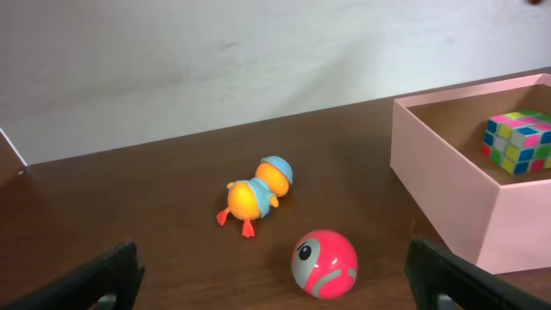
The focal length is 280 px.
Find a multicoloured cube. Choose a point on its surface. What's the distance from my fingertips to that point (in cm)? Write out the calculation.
Where the fingertips would meet: pixel (273, 254), depth ~ 9.5 cm
Multicoloured cube: pixel (518, 142), depth ~ 32.2 cm
Forward = object depth - fingertip depth = 32.2 - 9.5 = 22.7 cm
Right of the fingertips ~ 28.2 cm
Down from the fingertips ~ -4.9 cm
Total distance = sqrt(forward**2 + right**2 + down**2) = sqrt(22.7**2 + 28.2**2 + (-4.9)**2) = 36.5 cm
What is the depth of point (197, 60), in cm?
55.9
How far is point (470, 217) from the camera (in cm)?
22.0
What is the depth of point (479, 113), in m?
0.358
